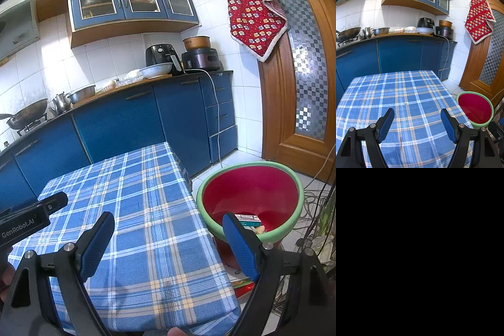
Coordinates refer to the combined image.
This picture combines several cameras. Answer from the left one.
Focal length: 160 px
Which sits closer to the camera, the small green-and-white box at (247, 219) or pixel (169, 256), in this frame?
pixel (169, 256)
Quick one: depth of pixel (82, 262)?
approx. 6.1 centimeters
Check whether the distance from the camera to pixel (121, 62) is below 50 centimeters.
no
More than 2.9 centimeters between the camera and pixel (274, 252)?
yes
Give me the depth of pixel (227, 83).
approx. 115.0 centimeters
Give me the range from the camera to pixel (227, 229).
approx. 10.3 centimeters
